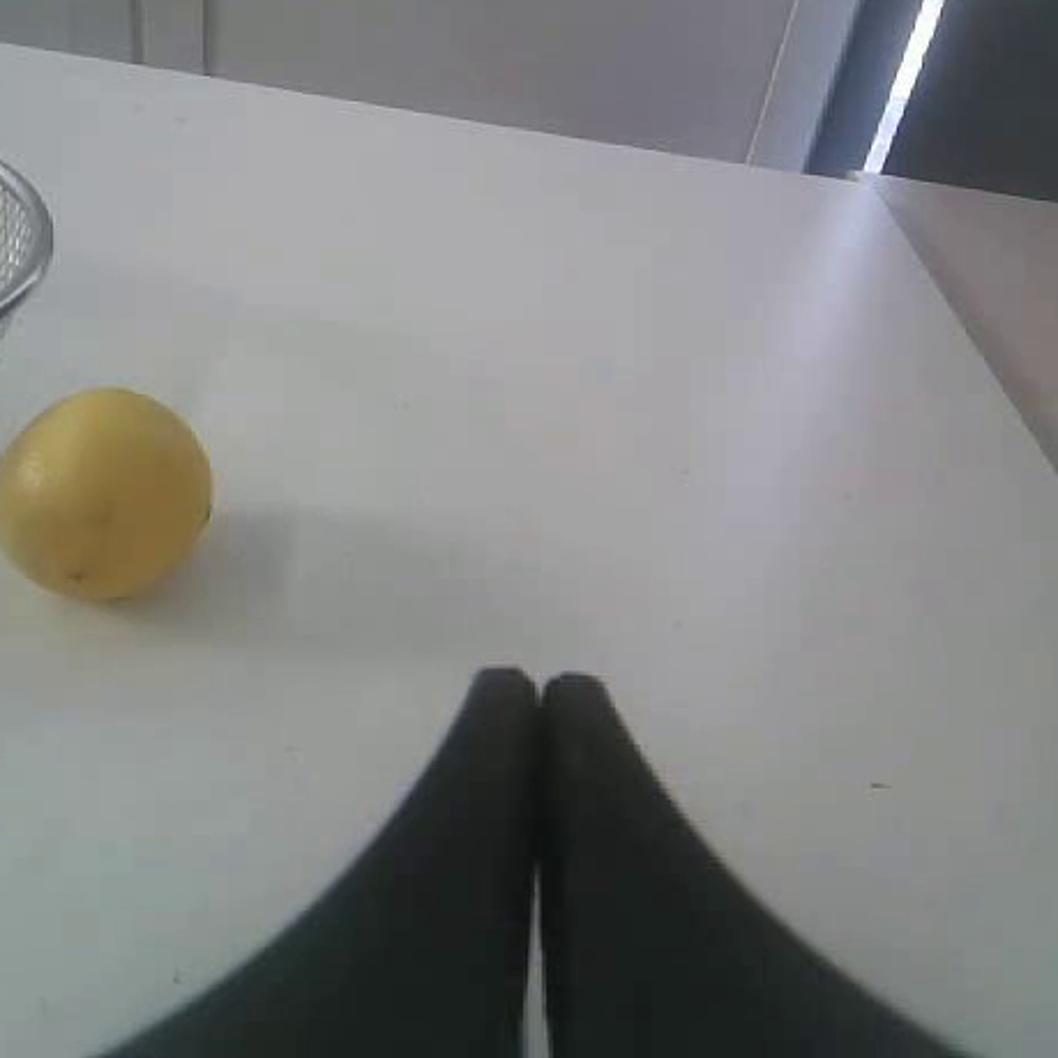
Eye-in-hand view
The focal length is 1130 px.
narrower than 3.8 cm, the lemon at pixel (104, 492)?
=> No
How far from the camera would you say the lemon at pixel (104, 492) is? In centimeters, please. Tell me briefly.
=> Estimated at 31.2 cm.
